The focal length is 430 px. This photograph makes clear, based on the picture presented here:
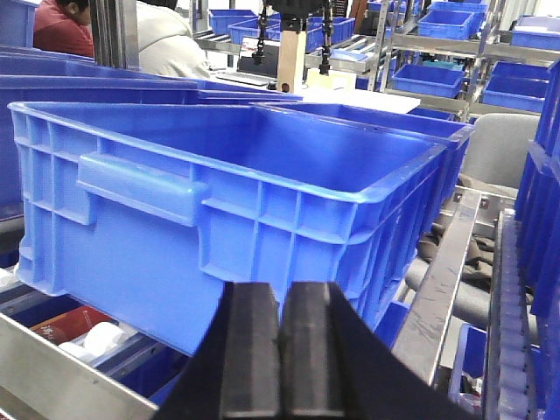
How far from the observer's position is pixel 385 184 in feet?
0.946

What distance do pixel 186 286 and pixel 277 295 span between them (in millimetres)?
72

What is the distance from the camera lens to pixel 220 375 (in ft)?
0.258

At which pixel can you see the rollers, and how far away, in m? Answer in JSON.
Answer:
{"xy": [472, 302], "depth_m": 1.173}

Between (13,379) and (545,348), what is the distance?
17.21 inches

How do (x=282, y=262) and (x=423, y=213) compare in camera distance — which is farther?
(x=423, y=213)

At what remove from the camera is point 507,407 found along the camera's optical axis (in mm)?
347

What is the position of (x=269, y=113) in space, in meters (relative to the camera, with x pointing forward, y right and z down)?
(0.701, -0.018, -0.134)

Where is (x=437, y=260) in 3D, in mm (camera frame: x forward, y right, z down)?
(570, 207, 85)

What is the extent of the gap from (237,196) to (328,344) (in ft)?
0.640

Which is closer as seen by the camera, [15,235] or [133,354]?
[133,354]

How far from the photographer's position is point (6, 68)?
717 mm

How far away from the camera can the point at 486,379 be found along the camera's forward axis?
0.396 m

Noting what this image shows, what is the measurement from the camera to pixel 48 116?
0.331 m

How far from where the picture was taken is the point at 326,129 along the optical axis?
0.663 meters

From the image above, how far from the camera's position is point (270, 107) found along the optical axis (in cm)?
71.0

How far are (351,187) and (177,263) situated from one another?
0.400 metres

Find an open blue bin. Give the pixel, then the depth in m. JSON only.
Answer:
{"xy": [227, 192], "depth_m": 0.281}
